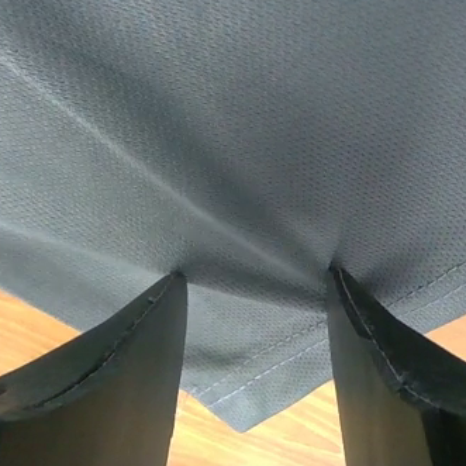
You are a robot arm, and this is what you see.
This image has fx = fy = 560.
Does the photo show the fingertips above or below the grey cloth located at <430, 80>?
below
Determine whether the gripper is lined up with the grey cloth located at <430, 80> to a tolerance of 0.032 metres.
no
